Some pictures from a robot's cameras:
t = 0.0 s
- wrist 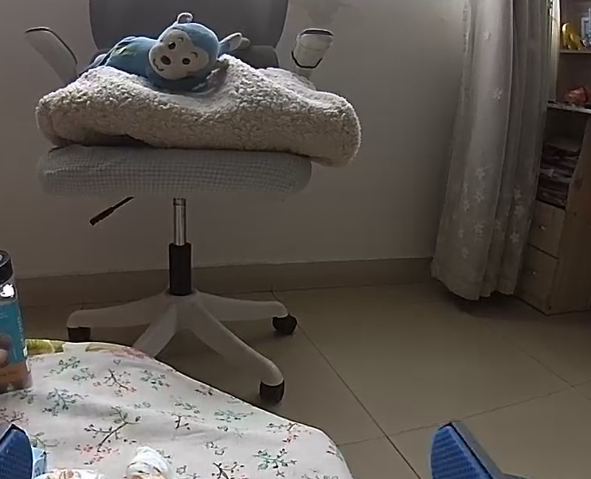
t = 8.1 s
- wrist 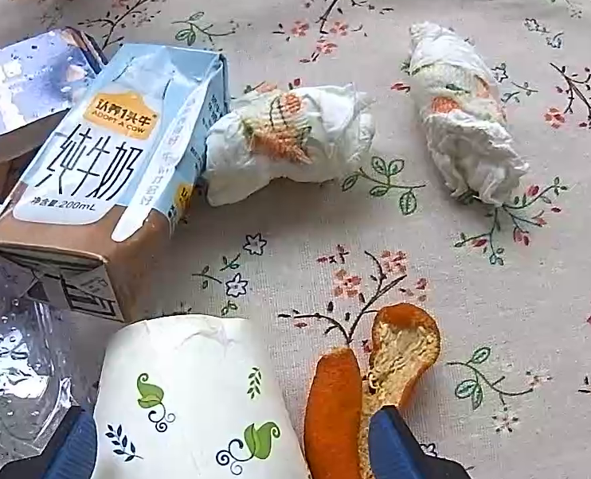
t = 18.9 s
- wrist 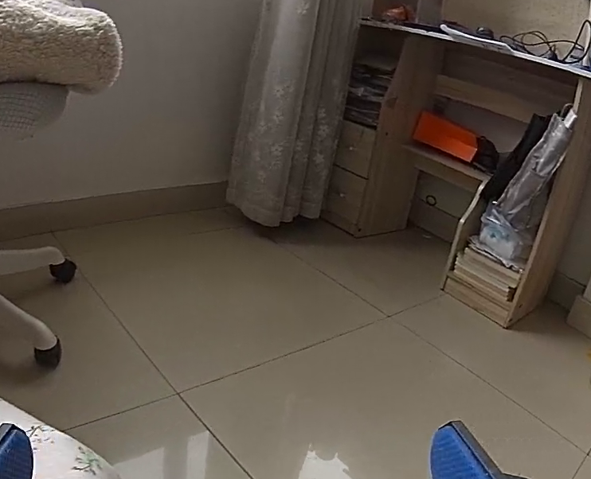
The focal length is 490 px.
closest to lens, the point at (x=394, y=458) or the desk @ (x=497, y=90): the point at (x=394, y=458)
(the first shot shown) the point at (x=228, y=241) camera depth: 1.51 meters
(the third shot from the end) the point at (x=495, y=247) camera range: 1.50 meters
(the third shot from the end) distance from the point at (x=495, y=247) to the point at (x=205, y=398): 1.20 meters
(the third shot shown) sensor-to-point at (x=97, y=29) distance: 0.59 meters
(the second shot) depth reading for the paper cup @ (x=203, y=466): 0.12 meters
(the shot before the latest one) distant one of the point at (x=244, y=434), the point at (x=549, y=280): the point at (x=549, y=280)
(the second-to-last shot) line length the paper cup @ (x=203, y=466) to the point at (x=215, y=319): 0.04 meters
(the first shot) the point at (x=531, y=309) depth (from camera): 1.59 meters
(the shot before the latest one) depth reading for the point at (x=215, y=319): 0.14 meters
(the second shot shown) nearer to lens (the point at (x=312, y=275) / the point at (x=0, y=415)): the point at (x=0, y=415)
